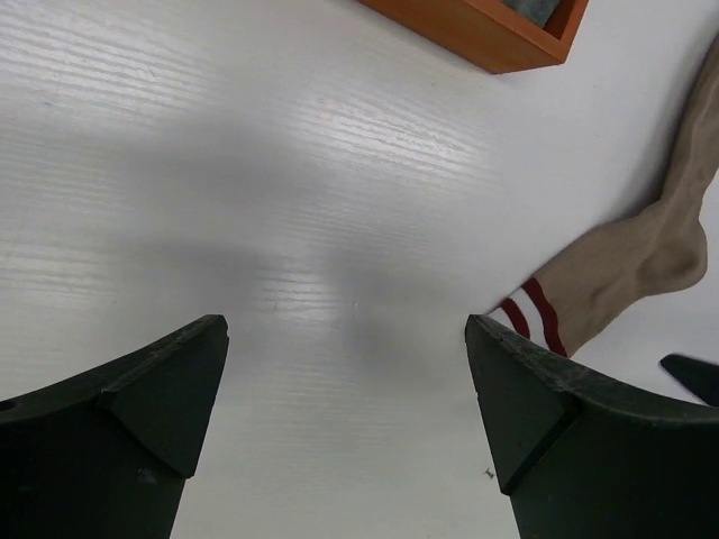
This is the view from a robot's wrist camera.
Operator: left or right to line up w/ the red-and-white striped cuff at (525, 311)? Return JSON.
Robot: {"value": "right"}
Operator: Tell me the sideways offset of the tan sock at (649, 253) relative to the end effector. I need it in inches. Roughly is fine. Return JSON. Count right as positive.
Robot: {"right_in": 8}
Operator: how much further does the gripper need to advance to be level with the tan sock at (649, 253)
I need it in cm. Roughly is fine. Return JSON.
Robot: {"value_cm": 13}
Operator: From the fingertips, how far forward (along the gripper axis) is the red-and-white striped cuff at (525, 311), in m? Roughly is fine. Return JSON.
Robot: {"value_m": 0.08}
